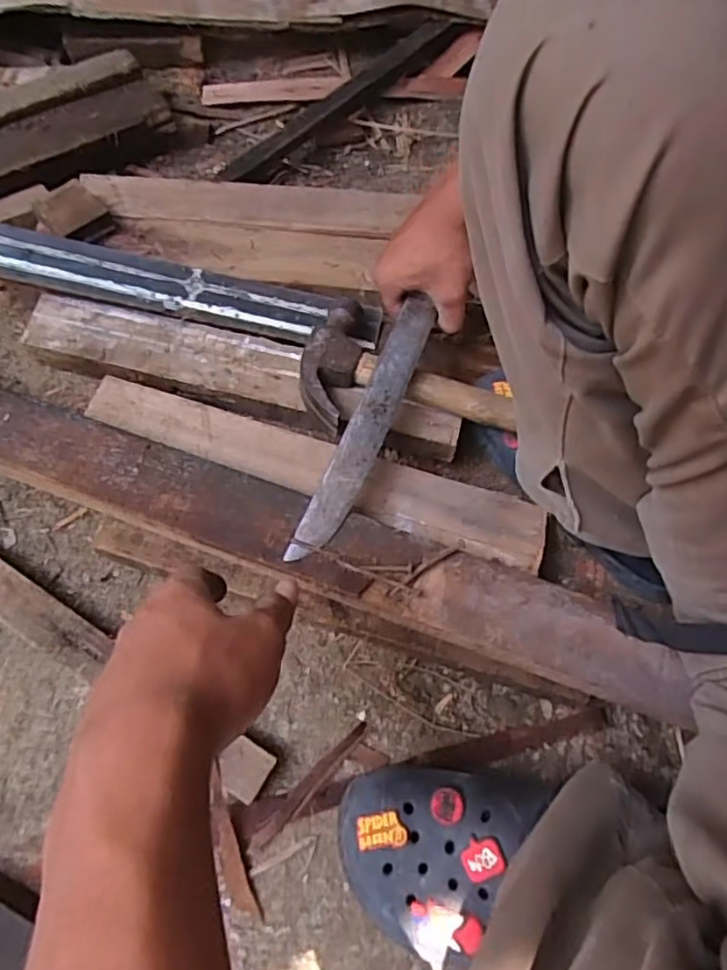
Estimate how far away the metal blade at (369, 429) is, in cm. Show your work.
Edge pixels: (427, 297), (304, 559)
True size ≈ 22.8 cm
Size in the image = sqrt((427 - 304)^2 + (559 - 297)^2) = 289 px
Focal length ≈ 630 px
Depth = focal length * true size / size in the image = 630 * 22.8 / 289 = 49.7 cm
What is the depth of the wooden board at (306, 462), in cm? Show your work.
Edge pixels: (89, 402), (544, 541)
True size ≈ 39.5 cm
Size in the image = sqrt((544 - 89)^2 + (541 - 402)^2) = 476 px
Depth = focal length * true size / size in the image = 630 * 39.5 / 476 = 52.3 cm
